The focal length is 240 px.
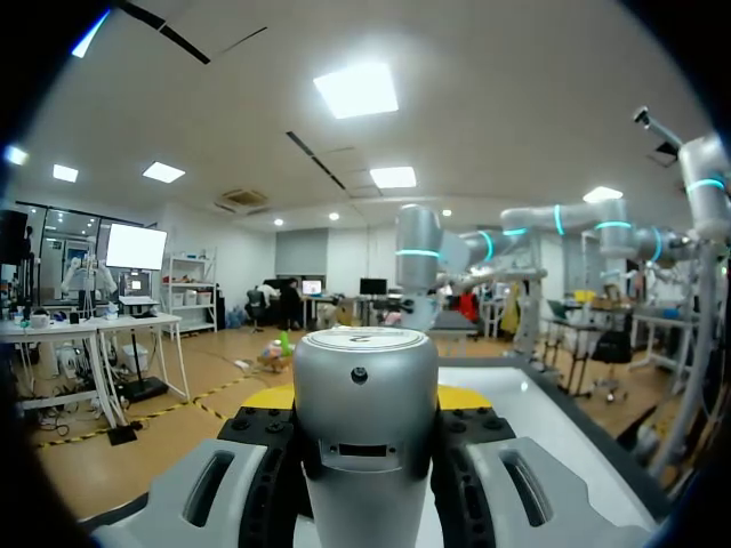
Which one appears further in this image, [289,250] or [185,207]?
[289,250]

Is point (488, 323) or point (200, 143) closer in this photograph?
point (200, 143)

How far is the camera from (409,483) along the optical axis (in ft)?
0.22

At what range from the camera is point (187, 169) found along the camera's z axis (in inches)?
95.18

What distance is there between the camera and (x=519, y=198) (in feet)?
11.29

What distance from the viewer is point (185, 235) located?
12.174 feet

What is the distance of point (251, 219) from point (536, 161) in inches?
211.94

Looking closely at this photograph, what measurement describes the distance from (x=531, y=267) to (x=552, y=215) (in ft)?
4.92

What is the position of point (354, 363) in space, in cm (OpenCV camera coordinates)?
(-0.5, 2.4, 6.9)

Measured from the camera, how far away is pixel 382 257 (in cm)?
544.8

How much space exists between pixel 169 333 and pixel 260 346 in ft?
6.50

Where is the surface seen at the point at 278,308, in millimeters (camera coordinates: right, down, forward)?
(-2215, 631, 5463)

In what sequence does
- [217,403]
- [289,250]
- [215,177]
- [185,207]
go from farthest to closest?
[289,250] > [185,207] > [215,177] > [217,403]

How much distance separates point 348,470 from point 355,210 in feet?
15.61

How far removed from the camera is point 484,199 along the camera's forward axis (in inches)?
145.00

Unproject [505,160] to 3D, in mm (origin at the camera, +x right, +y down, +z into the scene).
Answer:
(1691, -1539, 2426)

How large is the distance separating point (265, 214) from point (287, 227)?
3.249ft

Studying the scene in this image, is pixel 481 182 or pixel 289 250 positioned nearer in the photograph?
pixel 481 182

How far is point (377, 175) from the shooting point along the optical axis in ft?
10.58

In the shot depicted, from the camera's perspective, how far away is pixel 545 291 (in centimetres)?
443.5

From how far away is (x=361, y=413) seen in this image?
67 mm

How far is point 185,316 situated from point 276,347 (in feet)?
9.06

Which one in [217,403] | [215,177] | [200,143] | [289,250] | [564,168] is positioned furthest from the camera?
[289,250]
